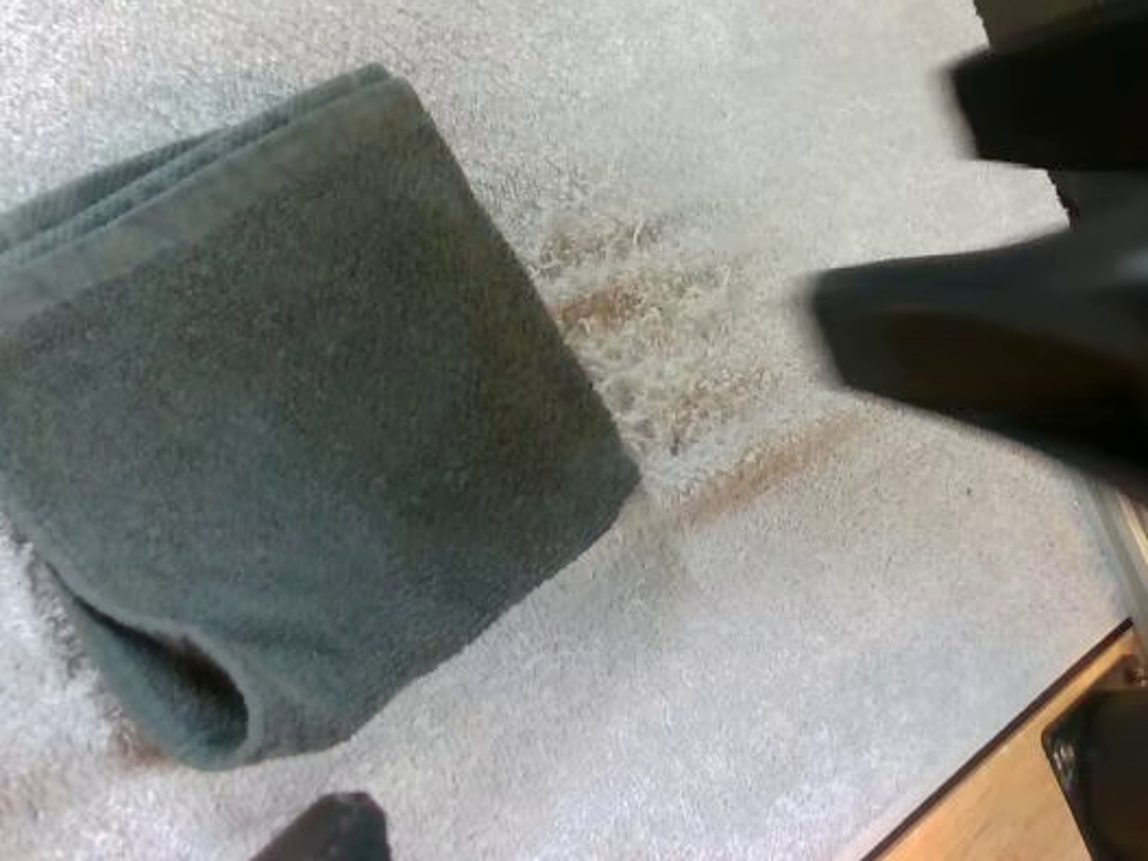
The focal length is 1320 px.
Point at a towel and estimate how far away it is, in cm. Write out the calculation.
Pixel: (308, 434)
Edges: (127, 161), (429, 668)
Size in pixels = √((429 − 127)² + (668 − 161)²) = 590 px
Physical size ≈ 14.6 cm
Distance = focal length × physical size / size in pixels = 1320 × 14.6 / 590 = 32.7 cm
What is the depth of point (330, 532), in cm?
33.3
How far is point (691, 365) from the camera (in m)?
0.442
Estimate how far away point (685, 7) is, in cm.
48.0
